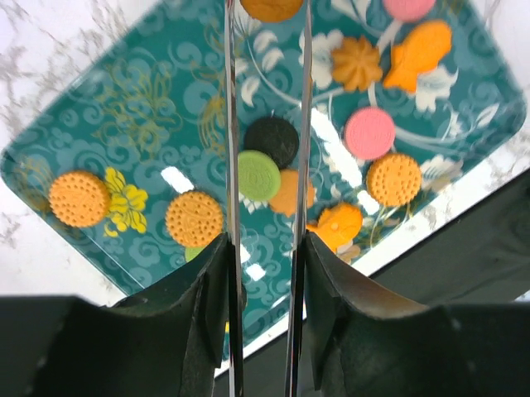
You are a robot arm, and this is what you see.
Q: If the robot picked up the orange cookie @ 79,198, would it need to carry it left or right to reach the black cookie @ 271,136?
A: right
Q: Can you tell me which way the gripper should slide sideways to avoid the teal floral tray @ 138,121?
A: right
